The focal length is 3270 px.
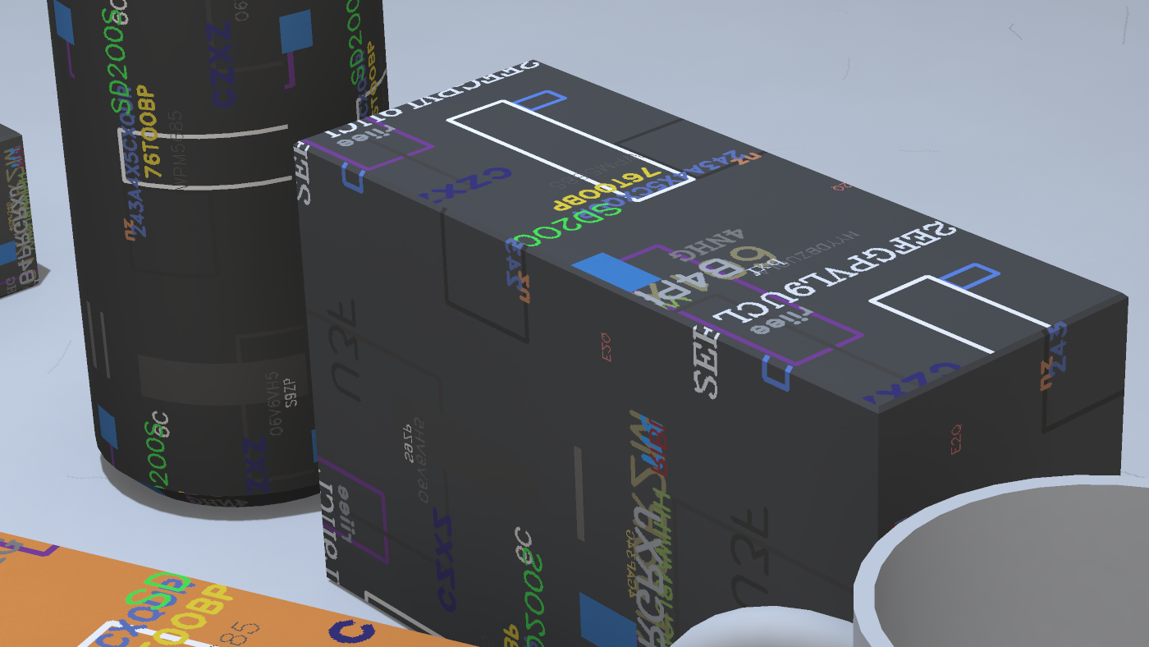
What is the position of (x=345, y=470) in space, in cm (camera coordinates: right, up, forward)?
(-4.5, -2.9, 63.8)

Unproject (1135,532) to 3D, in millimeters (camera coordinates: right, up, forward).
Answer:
(86, -32, 502)

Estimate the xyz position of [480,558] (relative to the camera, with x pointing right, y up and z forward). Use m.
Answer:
(-0.018, -0.044, 0.611)

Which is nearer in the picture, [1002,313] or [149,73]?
[1002,313]

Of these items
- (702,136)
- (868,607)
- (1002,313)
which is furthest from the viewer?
(702,136)

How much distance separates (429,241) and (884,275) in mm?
87

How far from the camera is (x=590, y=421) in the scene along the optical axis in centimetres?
57.0

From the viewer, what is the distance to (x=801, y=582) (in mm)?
538

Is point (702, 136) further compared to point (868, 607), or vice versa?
point (702, 136)

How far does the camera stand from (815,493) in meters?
0.528

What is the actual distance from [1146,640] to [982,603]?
0.027 m

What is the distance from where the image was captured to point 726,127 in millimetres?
860

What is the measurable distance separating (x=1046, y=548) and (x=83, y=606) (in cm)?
19.1

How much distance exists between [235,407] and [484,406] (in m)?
0.091

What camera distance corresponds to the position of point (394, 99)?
2.906 feet

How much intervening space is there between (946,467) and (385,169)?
0.431 feet

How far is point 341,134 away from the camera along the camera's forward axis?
0.617 m

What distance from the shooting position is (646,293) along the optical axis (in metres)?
0.550

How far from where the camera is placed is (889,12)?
93.2cm

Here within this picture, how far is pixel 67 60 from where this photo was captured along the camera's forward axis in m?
0.651

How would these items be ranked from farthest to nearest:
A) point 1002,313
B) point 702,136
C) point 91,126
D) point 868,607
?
point 91,126 > point 702,136 > point 1002,313 > point 868,607
